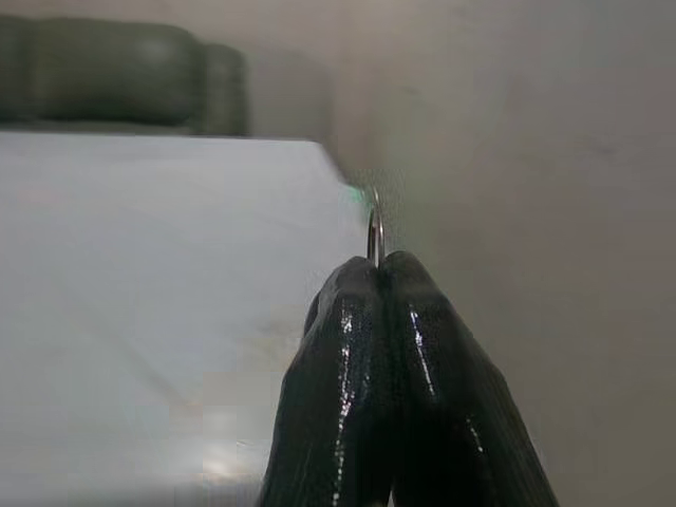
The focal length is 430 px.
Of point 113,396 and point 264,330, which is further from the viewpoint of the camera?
point 264,330

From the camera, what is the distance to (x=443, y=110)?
79.4 cm

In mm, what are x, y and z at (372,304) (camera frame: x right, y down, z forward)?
(6, 9, 72)

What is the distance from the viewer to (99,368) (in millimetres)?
247

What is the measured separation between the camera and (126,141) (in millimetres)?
884

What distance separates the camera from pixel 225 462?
0.658 feet

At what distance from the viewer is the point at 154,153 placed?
84.4cm

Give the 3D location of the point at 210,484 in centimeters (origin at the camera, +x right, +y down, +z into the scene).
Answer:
(-5.7, 10.5, 19.1)

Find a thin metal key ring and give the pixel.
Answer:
(373, 225)

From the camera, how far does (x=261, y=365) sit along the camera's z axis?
0.841ft

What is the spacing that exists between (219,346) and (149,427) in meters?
0.065

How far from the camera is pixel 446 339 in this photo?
6.5cm

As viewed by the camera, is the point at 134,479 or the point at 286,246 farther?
the point at 286,246

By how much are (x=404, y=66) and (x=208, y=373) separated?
2.901 feet

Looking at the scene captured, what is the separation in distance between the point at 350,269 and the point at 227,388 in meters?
0.178

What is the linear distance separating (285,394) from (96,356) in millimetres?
241

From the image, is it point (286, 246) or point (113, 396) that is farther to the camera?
point (286, 246)

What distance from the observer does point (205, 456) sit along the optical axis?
0.663 ft
